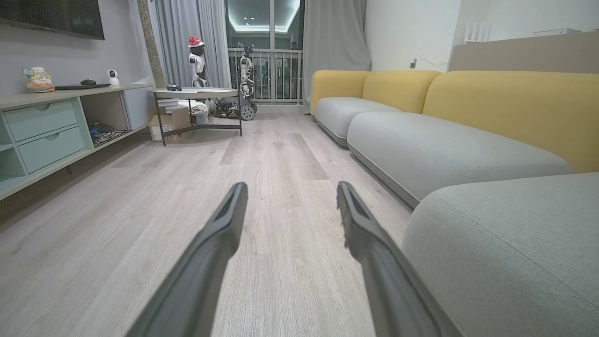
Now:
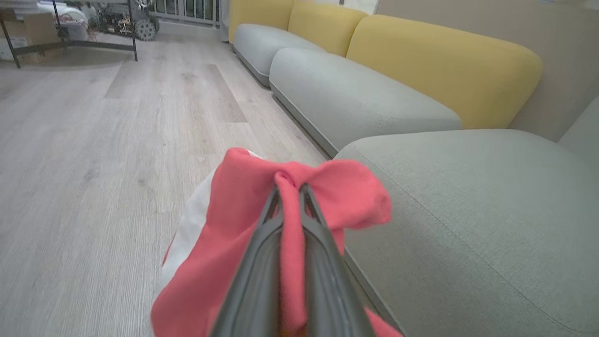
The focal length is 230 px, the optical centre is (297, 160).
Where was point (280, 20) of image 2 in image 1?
[354, 90]
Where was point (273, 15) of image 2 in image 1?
[348, 87]
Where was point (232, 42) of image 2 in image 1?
[313, 114]
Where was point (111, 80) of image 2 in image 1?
[224, 151]
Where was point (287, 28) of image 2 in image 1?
[361, 96]
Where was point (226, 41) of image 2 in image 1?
[308, 113]
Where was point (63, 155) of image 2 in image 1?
[192, 206]
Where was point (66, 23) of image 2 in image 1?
[195, 113]
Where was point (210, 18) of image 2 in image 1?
[295, 97]
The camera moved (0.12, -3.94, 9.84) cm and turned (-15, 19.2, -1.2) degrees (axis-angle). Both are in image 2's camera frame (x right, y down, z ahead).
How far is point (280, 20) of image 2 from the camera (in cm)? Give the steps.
In image 1: (354, 90)
Lens distortion: small
Corrected for the turn = (354, 90) rotated by (15, -19.2, 1.2) degrees = (280, 20)
Parallax in x = 280 − 280 = 0 px, too small to triangulate
Estimated depth ≈ 263.1 cm
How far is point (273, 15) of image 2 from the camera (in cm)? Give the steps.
In image 1: (348, 87)
Lens distortion: small
Corrected for the turn = (348, 87) rotated by (15, -19.2, 1.2) degrees = (273, 15)
Parallax in x = 273 − 273 = 0 px, too small to triangulate
Estimated depth ≈ 258.4 cm
